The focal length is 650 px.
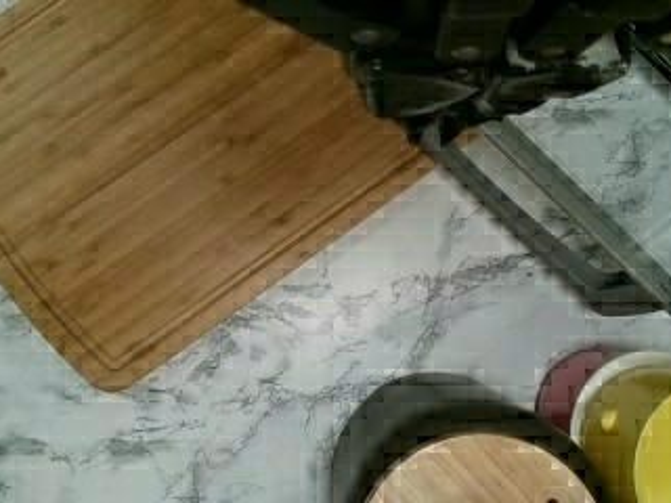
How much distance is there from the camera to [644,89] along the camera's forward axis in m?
0.538

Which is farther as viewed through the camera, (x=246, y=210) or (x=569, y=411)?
(x=246, y=210)

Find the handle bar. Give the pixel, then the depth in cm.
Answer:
(544,225), 52.6 cm

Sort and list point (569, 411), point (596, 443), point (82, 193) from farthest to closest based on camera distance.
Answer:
point (82, 193), point (569, 411), point (596, 443)

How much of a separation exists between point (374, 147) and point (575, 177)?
0.167m

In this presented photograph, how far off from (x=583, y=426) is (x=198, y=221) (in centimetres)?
31.1

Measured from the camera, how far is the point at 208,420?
505 mm

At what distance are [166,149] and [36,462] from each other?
26.1 centimetres

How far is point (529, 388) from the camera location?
0.519 m

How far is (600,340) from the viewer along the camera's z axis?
524 mm

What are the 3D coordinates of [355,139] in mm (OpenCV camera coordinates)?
(16, -88, 508)

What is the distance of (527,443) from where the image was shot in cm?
35.7

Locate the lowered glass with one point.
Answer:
[638,179]

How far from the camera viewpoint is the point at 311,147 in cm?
50.6

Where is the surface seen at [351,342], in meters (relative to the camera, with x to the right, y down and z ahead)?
(0.012, 0.072, 0.514)

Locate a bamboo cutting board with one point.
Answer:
[147,166]

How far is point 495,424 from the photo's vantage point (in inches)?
14.48

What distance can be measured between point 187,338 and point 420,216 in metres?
0.207

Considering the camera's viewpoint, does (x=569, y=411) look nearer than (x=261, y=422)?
Yes

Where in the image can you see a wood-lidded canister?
[481, 472]

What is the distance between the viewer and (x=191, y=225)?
19.66 inches
